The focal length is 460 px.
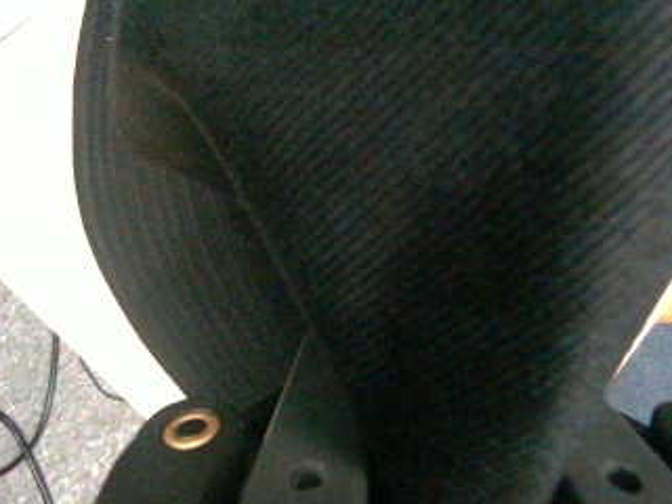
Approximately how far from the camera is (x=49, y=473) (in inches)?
36.59

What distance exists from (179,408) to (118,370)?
0.338 m

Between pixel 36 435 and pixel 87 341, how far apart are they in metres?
0.759

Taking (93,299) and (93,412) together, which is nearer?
(93,299)

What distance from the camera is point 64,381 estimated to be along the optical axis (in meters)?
0.964

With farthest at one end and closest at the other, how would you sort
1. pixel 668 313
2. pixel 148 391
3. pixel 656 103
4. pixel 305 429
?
pixel 668 313 → pixel 148 391 → pixel 305 429 → pixel 656 103

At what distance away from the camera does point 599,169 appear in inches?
1.83

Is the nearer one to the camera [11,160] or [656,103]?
[656,103]

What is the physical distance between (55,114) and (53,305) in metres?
0.164

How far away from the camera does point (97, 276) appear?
0.379 meters

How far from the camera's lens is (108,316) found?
1.230 ft

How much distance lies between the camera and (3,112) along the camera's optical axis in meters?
0.403

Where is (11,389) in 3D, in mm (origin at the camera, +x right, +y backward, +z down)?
(-662, -961, 282)

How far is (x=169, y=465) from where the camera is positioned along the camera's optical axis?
0.205 feet

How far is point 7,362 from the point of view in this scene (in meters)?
0.973

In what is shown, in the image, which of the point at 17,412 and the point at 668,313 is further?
the point at 17,412

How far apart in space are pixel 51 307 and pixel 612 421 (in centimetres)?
41.3

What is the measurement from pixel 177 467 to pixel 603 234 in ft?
0.200

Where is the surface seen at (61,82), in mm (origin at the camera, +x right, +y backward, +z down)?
(-238, -406, -147)

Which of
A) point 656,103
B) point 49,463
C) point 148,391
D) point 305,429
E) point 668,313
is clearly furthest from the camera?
point 49,463

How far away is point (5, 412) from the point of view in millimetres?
951

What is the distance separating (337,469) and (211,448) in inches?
0.73

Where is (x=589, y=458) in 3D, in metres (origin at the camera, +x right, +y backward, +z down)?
(0.034, -0.059, 0.028)
